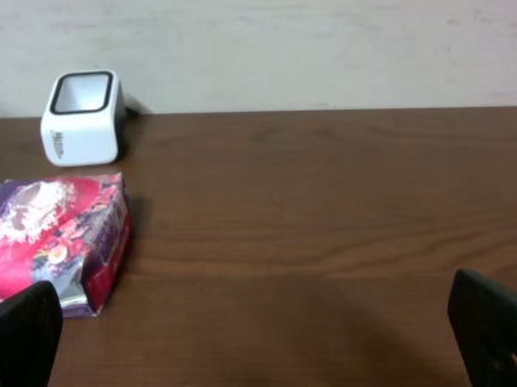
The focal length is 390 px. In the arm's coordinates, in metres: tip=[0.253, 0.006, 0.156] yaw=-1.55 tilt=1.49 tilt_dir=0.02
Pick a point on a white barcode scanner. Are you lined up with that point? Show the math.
White barcode scanner: at (81, 120)
Spot straight below the gripper: below the image
Error right in the image ≈ -0.202 m
Error up in the image ≈ 0.362 m
Image right, in the arm's axes = (cos(yaw), sin(yaw)) = (cos(-1.55), sin(-1.55)) = (0.021, -1.000)
Image up, in the arm's axes = (-sin(yaw), cos(yaw)) = (1.000, 0.021)
Move = error right * image right + error up * image up = -0.202 * (0.021, -1.000) + 0.362 * (1.000, 0.021) = (0.358, 0.210) m
New position = tip + move = (0.253, 0.006) + (0.358, 0.210) = (0.611, 0.216) m
Length of the move = sqrt(0.358^2 + 0.210^2) = 0.415 m
Lined up (within 0.02 m)? 0.415 >= 0.02, so no
